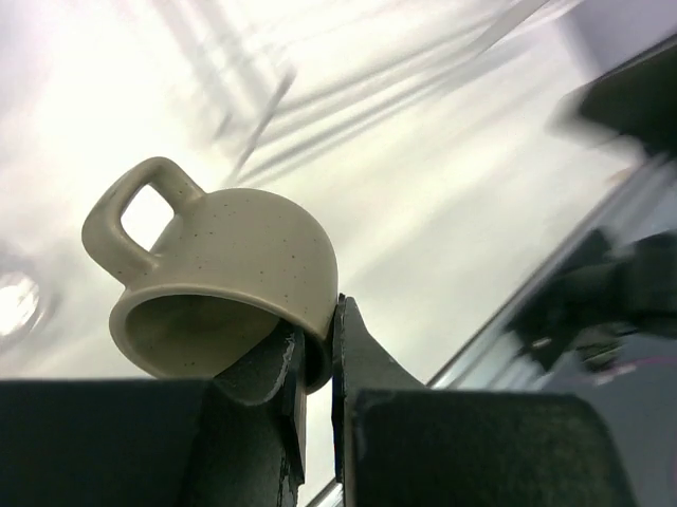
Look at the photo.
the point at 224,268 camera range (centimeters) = 10.5
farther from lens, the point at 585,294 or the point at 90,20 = point at 585,294
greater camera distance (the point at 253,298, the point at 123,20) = point at 123,20
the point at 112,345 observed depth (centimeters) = 28.2
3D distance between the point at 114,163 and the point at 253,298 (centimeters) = 25.6
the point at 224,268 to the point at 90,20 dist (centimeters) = 31.1
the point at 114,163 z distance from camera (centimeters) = 29.8
